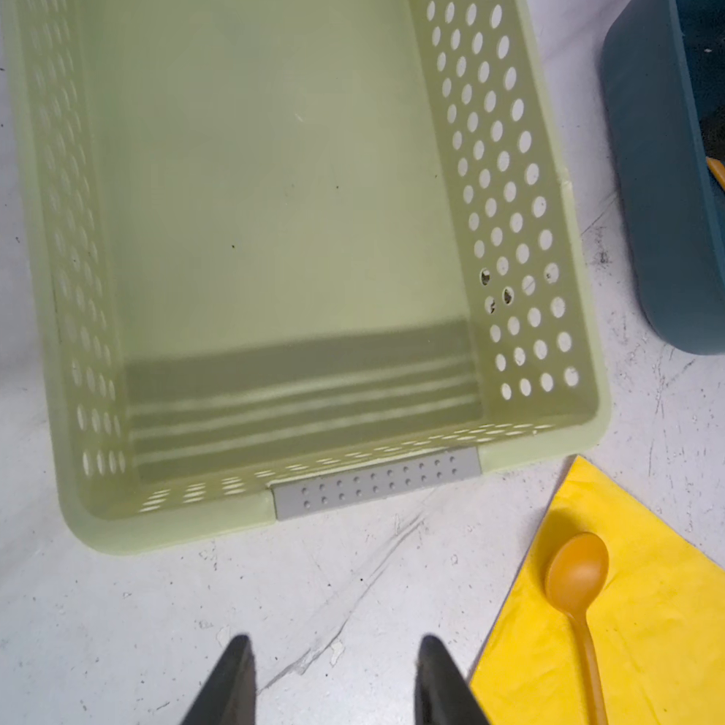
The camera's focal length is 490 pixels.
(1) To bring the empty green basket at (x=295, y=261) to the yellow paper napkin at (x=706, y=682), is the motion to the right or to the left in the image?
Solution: right
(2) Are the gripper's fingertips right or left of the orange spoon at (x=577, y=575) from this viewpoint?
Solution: left
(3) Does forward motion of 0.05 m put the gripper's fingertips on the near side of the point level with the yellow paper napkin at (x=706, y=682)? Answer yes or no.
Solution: Yes.
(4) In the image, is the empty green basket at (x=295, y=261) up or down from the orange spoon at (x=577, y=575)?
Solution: up
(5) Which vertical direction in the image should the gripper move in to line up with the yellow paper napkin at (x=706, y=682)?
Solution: down
